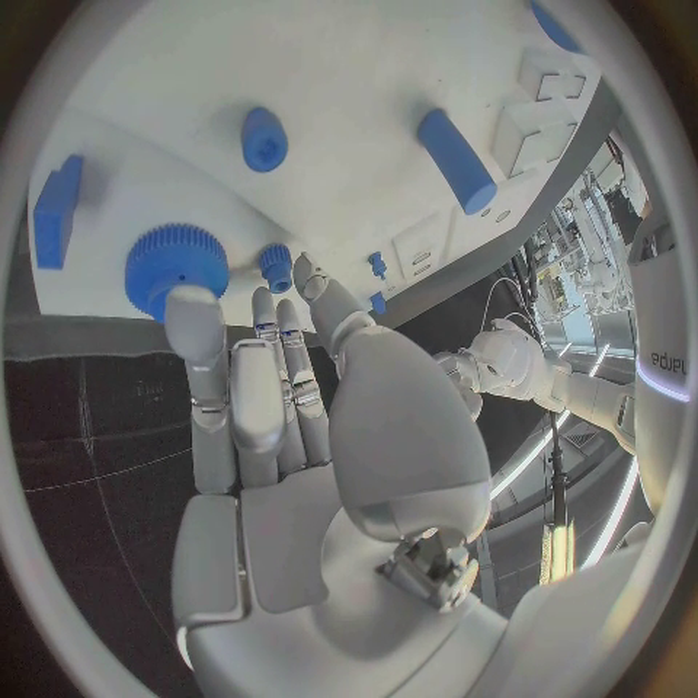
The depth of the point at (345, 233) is 12 centimetres.
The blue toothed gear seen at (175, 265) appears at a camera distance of 7 centimetres.
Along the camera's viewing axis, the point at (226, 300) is 14 centimetres out.
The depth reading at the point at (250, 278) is 14 centimetres.
